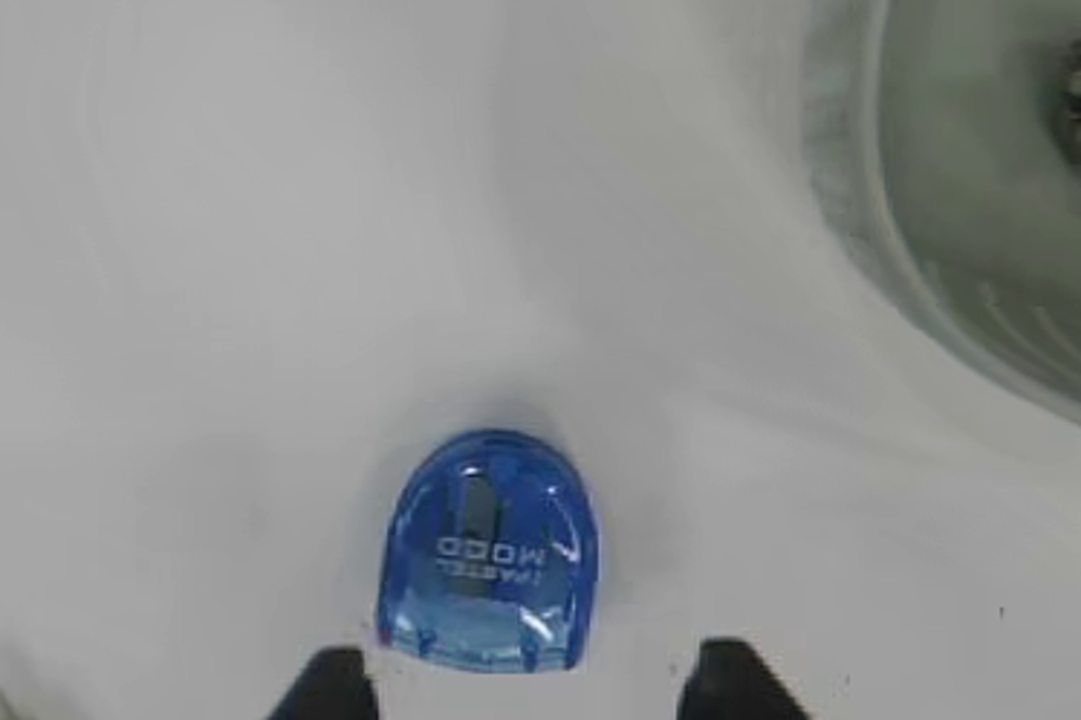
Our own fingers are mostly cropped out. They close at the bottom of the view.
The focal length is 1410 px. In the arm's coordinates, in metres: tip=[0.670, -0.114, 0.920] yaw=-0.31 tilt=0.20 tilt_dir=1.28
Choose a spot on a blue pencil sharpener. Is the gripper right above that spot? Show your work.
Blue pencil sharpener: at (492, 536)
Going straight down, the gripper lands at: (510, 364)
Gap right in the picture ≈ -0.003 m
Gap up in the picture ≈ -0.025 m
Picture right, in the arm's axes = (cos(yaw), sin(yaw)) = (cos(-0.31), sin(-0.31)) = (0.952, -0.305)
Picture up, in the arm's axes = (-sin(yaw), cos(yaw)) = (0.305, 0.952)
Move = gap right × picture right + gap up × picture up = -0.003 × (0.952, -0.305) + (-0.025) × (0.305, 0.952) = (-0.010, -0.023) m
Target = tip + move = (0.670, -0.114) + (-0.010, -0.023) = (0.660, -0.137) m
Length of the move = √((-0.010)² + (-0.023)²) = 0.025 m
Lined up (within 0.02 m)? 0.025 ≥ 0.02, so no
